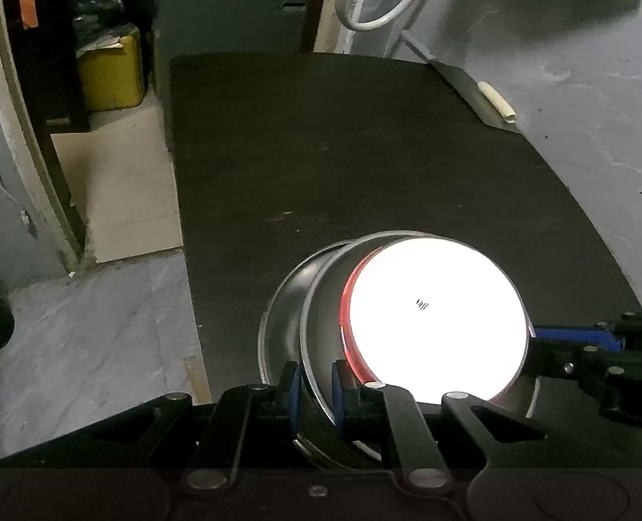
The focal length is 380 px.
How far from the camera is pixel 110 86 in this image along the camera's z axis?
131.5cm

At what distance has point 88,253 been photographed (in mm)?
1043

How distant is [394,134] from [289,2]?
83.6 cm

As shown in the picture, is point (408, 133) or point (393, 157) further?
point (408, 133)

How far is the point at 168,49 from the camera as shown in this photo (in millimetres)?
943

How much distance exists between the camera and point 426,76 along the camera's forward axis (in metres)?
0.529

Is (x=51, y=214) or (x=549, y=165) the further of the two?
(x=51, y=214)

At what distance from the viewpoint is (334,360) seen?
0.522 ft

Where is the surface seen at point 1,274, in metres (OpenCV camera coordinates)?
(-0.973, 0.029, 0.844)

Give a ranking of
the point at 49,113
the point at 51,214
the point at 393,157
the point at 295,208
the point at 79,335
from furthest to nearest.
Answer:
1. the point at 49,113
2. the point at 79,335
3. the point at 51,214
4. the point at 393,157
5. the point at 295,208

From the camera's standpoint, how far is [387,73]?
1.642ft

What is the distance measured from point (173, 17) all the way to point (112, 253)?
74.2cm

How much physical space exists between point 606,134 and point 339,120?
349 millimetres

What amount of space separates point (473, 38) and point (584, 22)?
22.6cm

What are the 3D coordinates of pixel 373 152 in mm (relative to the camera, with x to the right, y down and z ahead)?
(53, -110, 374)

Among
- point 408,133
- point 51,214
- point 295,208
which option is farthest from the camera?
point 51,214

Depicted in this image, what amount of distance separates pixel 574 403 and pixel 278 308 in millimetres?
261

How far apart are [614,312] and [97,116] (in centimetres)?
186.9

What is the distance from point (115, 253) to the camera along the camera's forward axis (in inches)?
41.96

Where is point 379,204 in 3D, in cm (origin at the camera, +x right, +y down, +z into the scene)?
(5.2, -5.0, 33.2)

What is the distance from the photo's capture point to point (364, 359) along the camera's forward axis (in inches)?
5.74

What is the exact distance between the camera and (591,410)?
252mm

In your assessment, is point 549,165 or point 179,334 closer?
point 549,165
